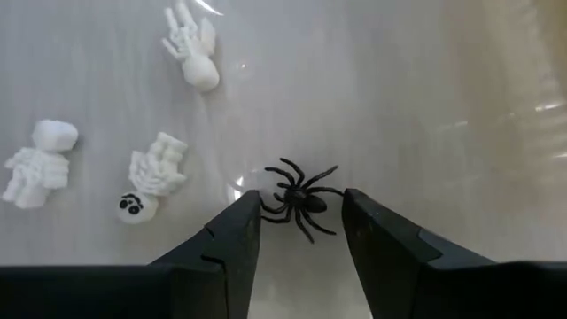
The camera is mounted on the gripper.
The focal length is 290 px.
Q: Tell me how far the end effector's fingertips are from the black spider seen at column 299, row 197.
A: 0.6cm.
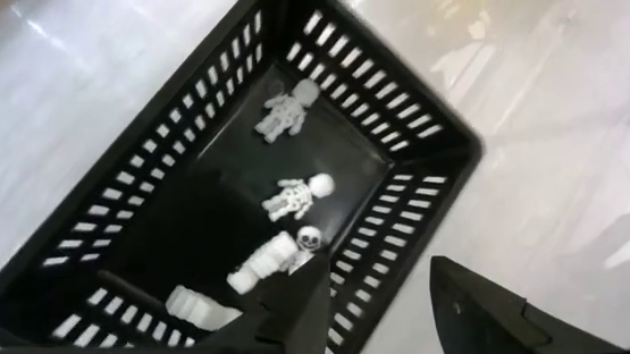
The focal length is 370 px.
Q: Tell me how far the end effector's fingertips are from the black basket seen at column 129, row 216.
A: 11.0cm.
